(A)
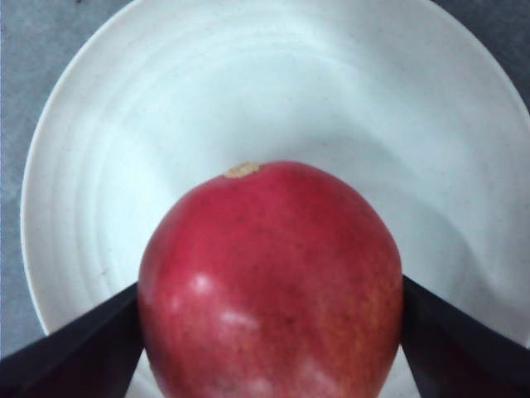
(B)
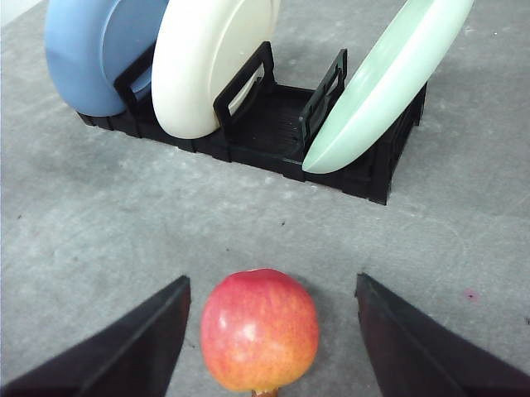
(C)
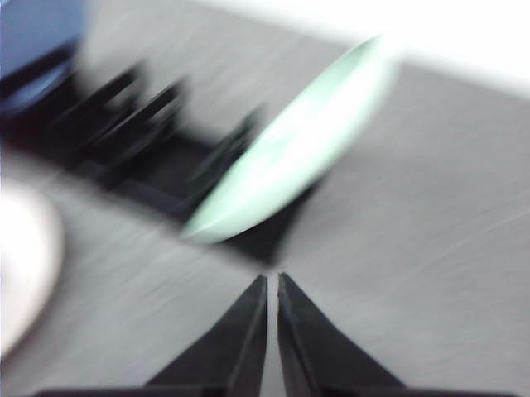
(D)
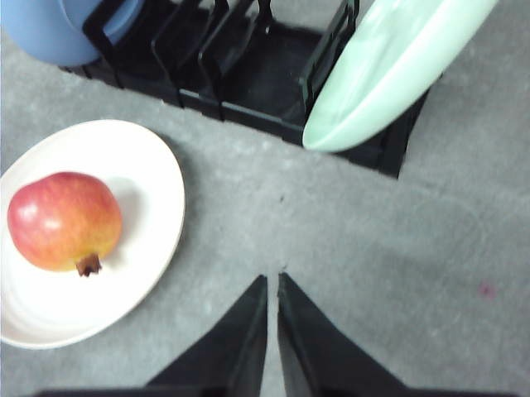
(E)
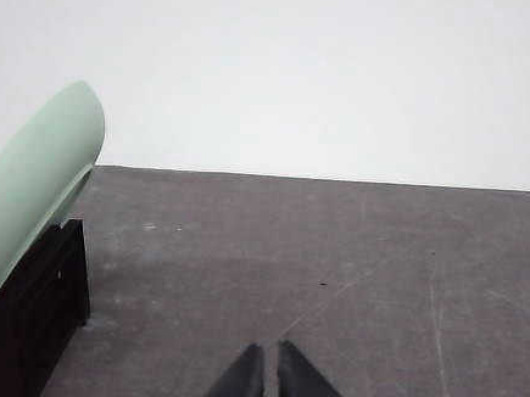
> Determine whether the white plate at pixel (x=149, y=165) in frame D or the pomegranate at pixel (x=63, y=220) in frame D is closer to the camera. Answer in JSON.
{"estimate": "pomegranate"}
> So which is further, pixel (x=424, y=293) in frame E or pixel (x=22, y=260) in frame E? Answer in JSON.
{"estimate": "pixel (x=424, y=293) in frame E"}
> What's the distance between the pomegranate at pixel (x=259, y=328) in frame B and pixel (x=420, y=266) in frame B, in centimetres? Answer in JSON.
{"estimate_cm": 14.8}
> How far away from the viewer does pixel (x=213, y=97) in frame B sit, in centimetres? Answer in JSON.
{"estimate_cm": 34.2}
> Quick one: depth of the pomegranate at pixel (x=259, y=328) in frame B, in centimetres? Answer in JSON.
{"estimate_cm": 21.8}
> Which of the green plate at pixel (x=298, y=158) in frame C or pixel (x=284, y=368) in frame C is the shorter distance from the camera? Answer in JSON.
{"estimate": "pixel (x=284, y=368) in frame C"}
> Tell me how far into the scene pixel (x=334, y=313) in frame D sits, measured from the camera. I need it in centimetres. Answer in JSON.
{"estimate_cm": 26.4}
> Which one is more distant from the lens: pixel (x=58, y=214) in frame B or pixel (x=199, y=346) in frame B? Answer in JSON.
{"estimate": "pixel (x=58, y=214) in frame B"}
